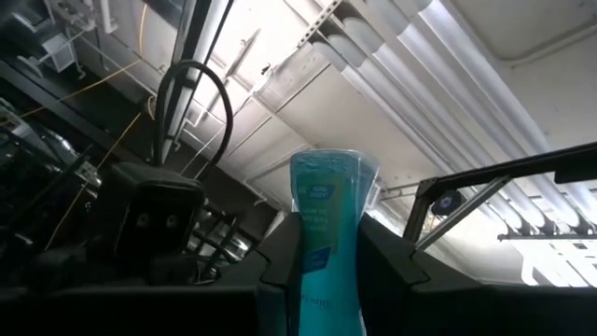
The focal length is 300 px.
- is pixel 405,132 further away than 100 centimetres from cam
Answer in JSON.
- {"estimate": true}
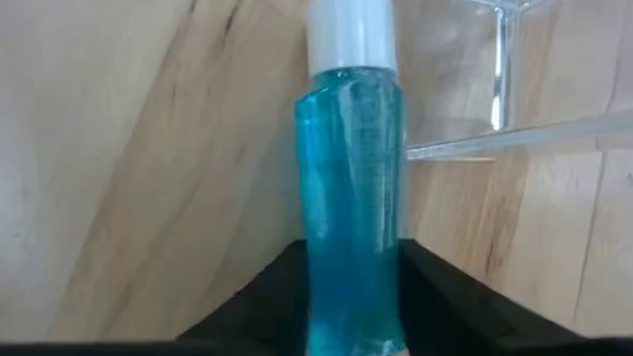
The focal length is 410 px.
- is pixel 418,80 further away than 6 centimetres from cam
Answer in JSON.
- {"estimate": true}
